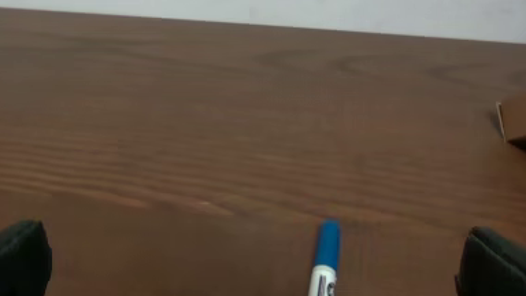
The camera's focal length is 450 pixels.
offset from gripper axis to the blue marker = Right: 4.4 centimetres, down: 14.6 centimetres.
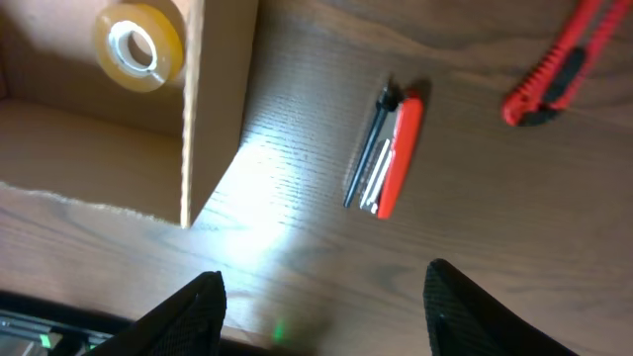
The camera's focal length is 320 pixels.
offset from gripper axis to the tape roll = Left: 12.4 centimetres, up: 7.9 centimetres.
